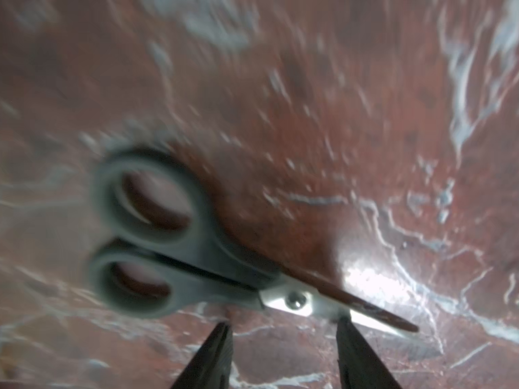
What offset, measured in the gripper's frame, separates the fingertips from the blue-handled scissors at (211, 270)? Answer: 3 cm left, 3 cm up and 0 cm back to reach the blue-handled scissors at (211, 270).
